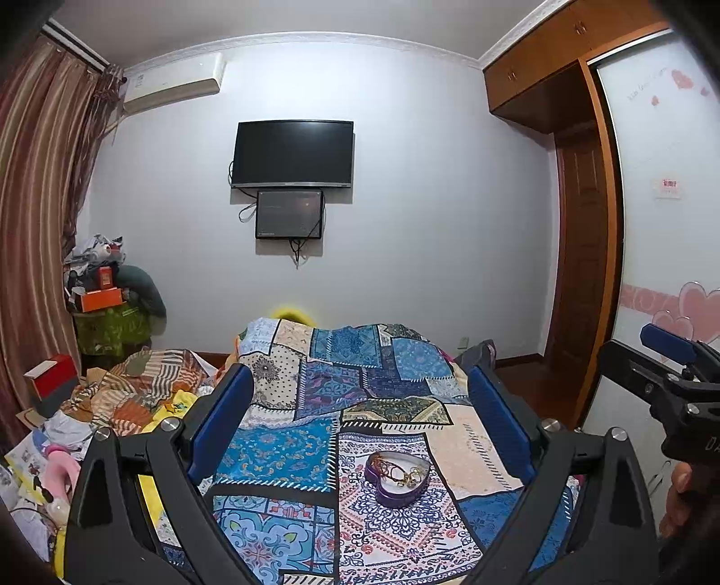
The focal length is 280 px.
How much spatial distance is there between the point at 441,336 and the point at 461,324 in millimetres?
172

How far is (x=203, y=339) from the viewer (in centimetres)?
163.7

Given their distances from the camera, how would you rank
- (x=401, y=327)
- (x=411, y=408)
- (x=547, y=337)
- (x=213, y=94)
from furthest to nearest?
(x=547, y=337) → (x=213, y=94) → (x=401, y=327) → (x=411, y=408)

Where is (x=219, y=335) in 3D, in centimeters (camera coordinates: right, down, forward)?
(-94.1, 30.0, 165.3)

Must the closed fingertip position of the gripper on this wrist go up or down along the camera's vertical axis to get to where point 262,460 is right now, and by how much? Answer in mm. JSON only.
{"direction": "down", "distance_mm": 256}

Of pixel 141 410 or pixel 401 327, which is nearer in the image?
pixel 141 410

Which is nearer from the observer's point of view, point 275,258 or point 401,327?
point 401,327

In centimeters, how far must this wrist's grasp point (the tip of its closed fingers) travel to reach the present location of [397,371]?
84.2

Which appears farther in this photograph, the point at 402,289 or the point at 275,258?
the point at 402,289

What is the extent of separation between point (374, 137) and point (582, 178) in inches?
63.89

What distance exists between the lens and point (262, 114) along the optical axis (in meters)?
1.47

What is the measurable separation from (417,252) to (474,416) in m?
1.34

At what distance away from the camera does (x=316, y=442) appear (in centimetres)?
45.9

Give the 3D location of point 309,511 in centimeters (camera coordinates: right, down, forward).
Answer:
(-7.1, 30.2, 28.3)

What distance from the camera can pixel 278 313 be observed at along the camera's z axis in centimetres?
169.6

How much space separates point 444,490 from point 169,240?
1925 millimetres

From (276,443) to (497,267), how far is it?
1921mm

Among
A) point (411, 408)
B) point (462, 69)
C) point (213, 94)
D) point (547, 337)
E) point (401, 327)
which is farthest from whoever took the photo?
point (547, 337)

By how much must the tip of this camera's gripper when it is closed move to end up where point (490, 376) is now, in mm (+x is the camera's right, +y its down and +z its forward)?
(52, 0, -32)

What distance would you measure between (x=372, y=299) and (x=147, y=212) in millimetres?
1694

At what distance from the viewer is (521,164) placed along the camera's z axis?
1.78 metres

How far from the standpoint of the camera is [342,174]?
155.5 cm

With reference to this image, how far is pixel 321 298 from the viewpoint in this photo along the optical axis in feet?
5.67

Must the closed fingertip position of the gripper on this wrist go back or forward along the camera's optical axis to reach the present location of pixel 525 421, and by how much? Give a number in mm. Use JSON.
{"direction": "back", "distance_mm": 59}

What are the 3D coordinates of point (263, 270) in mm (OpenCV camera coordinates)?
(-601, -119, 1640)

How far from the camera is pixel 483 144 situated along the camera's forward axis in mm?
1714

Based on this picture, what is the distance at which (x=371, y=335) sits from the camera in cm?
106.2
